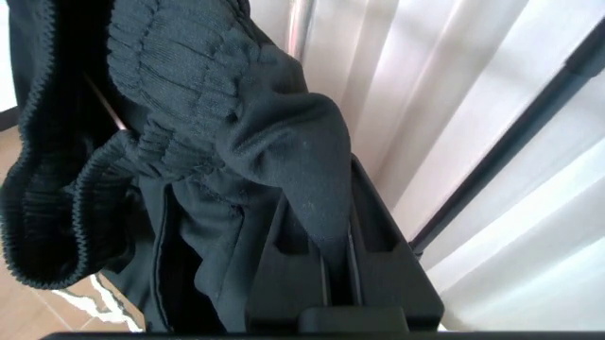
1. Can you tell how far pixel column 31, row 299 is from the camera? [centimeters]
Roughly 108.6 cm.
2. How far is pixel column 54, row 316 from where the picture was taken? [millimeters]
That's 1065 mm.
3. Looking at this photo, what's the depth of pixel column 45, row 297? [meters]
The camera is 1.085 m from pixel column 45, row 297.
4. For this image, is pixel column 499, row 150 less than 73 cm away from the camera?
Yes.
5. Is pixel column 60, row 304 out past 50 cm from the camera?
Yes.
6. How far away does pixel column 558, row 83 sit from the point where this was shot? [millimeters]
230 mm, roughly.
